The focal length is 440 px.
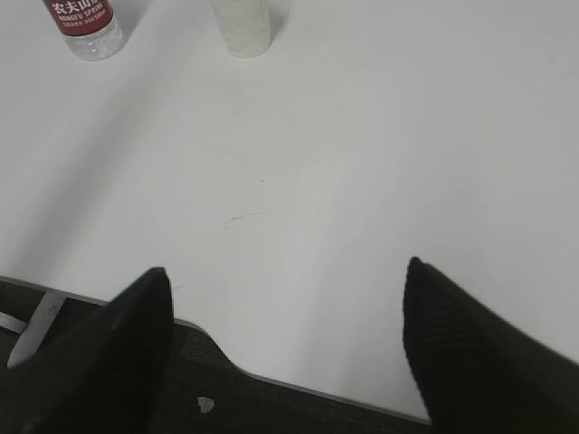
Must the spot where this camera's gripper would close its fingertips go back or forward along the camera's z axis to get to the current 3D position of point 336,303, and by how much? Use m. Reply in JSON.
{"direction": "forward", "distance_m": 0.225}

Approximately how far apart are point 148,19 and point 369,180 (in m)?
0.372

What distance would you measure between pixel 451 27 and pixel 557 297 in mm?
328

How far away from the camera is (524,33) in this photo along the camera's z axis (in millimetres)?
501

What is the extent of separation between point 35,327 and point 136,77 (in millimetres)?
1045

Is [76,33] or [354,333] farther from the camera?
[76,33]

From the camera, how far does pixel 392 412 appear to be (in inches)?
11.97

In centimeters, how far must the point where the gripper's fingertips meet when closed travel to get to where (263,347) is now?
22.8

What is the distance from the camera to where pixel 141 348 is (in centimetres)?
9.7

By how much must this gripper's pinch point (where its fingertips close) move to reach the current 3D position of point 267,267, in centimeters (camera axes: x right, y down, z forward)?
(-1.9, 3.0, 24.6)

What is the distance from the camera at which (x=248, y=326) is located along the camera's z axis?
1.119ft

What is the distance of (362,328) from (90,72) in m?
0.422

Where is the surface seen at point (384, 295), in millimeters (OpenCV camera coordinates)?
(72, 74, 346)

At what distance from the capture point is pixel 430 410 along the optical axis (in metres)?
0.105

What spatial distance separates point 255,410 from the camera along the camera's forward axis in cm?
107.6

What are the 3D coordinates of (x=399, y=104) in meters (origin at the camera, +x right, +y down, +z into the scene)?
(0.110, -0.099, 0.456)

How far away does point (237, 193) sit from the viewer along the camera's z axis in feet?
1.346

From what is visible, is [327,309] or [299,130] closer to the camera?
[327,309]

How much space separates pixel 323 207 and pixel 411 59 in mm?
216

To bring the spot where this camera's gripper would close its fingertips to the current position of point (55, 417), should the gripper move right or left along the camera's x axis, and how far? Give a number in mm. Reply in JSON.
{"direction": "left", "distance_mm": 32}

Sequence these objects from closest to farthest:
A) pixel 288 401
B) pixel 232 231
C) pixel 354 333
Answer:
pixel 354 333 < pixel 232 231 < pixel 288 401

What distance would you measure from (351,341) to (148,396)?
0.246m

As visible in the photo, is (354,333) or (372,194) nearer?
(354,333)

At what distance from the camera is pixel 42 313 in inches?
50.29

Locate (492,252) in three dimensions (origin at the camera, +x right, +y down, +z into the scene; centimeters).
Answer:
(16.1, 4.2, 35.8)

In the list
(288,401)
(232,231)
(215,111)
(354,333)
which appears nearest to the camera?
(354,333)

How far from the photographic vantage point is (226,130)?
0.455 meters
